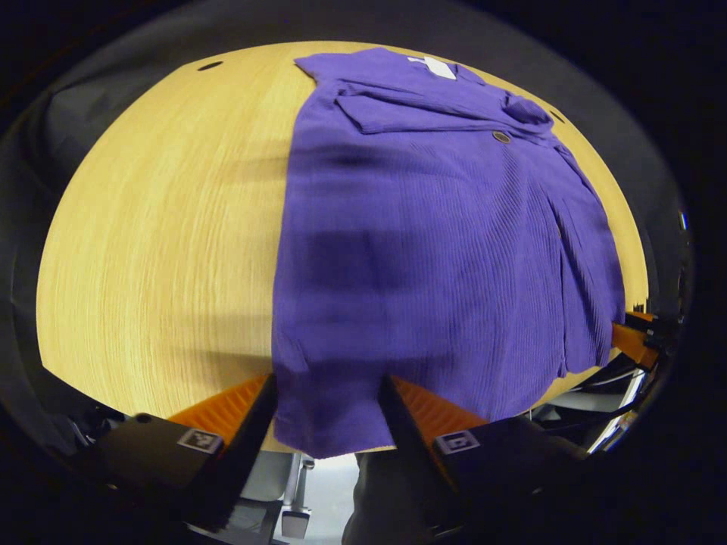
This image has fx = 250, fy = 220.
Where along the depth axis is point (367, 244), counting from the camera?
Approximately 15.3 centimetres.
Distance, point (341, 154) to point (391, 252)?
I get 9.9 centimetres.
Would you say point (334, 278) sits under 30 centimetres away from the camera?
Yes.
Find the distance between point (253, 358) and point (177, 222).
The distance is about 13.7 centimetres.
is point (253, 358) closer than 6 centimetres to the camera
No.
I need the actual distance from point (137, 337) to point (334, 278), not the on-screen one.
About 17.0 centimetres, straight-line.
